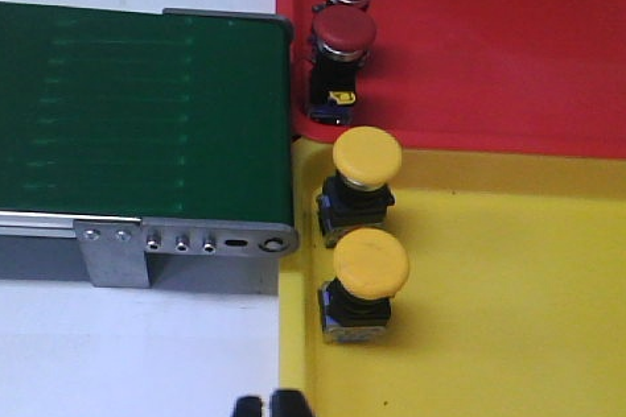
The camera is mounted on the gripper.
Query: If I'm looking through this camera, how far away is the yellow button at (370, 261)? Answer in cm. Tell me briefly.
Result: Its depth is about 31.4cm.
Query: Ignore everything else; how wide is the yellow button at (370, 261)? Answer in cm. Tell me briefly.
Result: It's about 3.6cm across.
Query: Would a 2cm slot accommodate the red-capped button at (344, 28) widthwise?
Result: no
